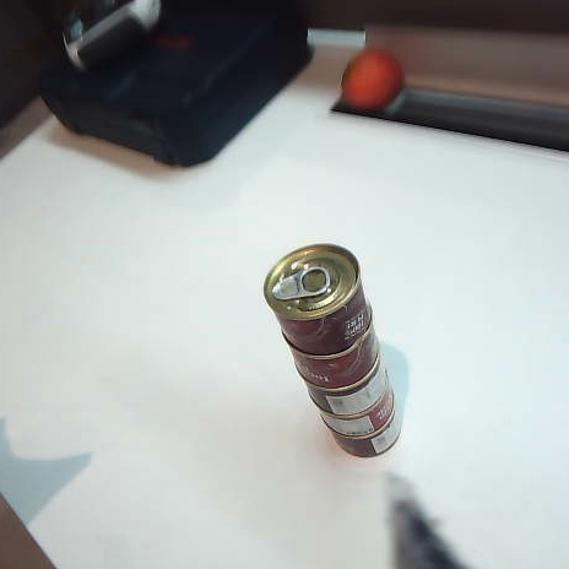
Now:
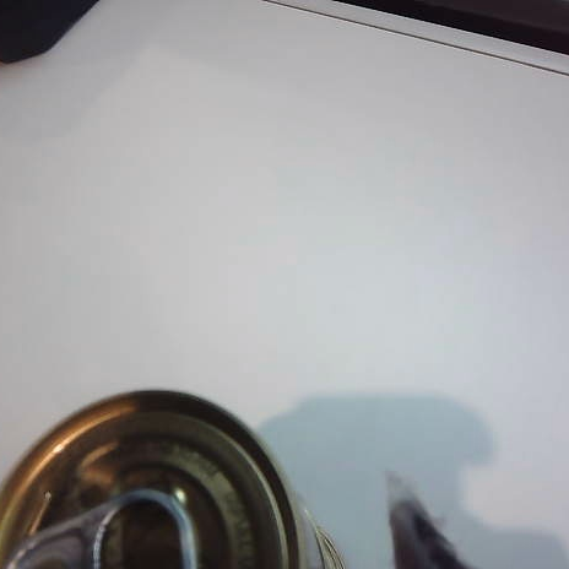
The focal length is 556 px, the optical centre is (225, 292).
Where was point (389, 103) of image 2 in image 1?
[425, 179]
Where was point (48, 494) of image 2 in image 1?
[281, 270]
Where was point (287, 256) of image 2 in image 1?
[363, 264]
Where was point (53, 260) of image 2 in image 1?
[221, 274]
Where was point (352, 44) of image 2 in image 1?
[404, 147]
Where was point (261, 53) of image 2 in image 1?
[347, 154]
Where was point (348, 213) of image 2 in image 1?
[400, 240]
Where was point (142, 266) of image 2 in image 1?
hidden
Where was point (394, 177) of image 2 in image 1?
[427, 219]
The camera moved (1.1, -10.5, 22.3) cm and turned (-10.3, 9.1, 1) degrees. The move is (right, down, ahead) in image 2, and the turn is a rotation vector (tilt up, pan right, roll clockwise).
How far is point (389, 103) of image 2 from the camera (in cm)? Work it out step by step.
In image 1: (425, 179)
Lens distortion: small
Corrected for the turn = (425, 179) rotated by (10.3, -9.1, -1) degrees = (335, 74)
Shift in x = 335 − 389 = -54 px
Pixels from centre = 335 − 225 = 110 px
Depth = (focal length × move right − pixels from centre × move ahead) ÷ shift = (556 × 1.1 − 110 × 22.3) ÷ (-54) = (611.6 − 2453) ÷ (-54) = -1841.4 ÷ (-54) = 34.1 cm
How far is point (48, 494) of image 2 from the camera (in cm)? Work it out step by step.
In image 1: (281, 270)
Lens distortion: small
Corrected for the turn = (281, 270) rotated by (10.3, -9.1, -1) degrees = (191, 168)
Shift in y = 168 − 494 = -326 px
Pixels from centre = 168 − 292 = -124 px
Depth = (focal length × move down − pixels from centre × move ahead) ÷ shift = (556 × (-10.5) − (-124) × 22.3) ÷ (-326) = (-5838 − (-2765.2)) ÷ (-326) = -3072.8 ÷ (-326) = 9.4 cm
